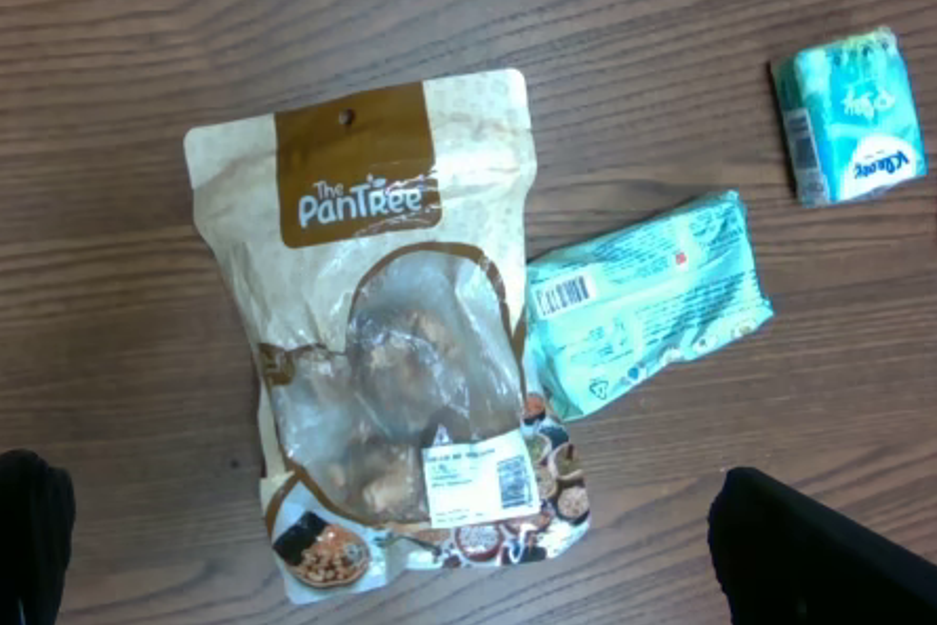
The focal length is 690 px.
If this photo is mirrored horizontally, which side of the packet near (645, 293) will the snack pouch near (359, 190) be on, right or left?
right
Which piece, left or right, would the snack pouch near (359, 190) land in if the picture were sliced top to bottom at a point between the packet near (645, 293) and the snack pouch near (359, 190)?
left
